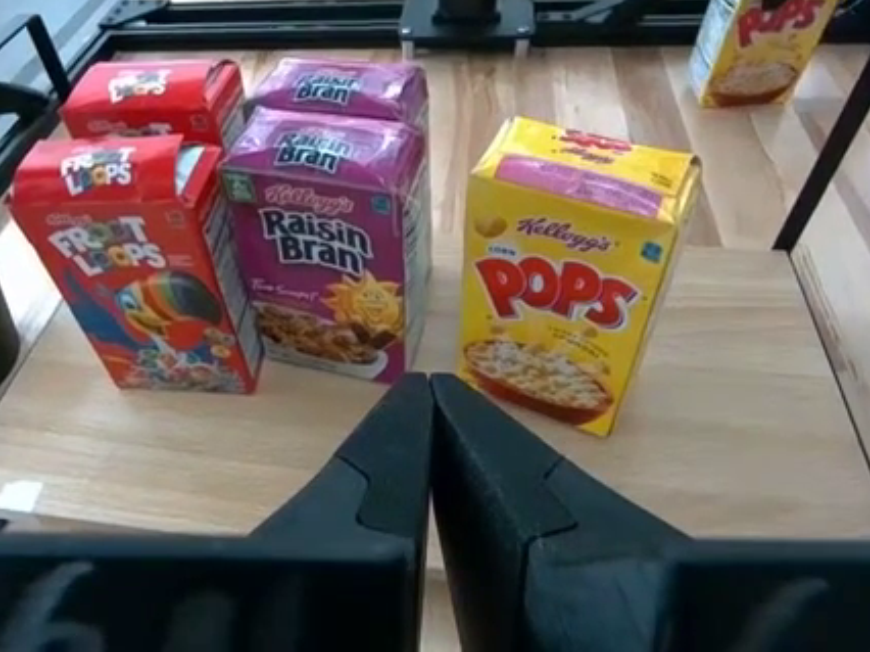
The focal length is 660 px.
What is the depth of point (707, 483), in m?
0.274
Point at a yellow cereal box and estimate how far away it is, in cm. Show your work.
Location: (581, 195)
Endpoints: (464, 234), (658, 299)
Apparent size = sqrt((658 - 464)^2 + (299 - 234)^2) = 205 px
Physical size: about 7.4 cm
Depth = focal length * physical size / apparent size = 660 * 7.4 / 205 = 23.8 cm
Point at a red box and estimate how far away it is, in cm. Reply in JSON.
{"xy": [117, 201], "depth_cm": 24.6}
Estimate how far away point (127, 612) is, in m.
0.036
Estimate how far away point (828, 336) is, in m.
0.372
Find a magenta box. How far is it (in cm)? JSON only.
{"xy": [325, 172], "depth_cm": 24.1}
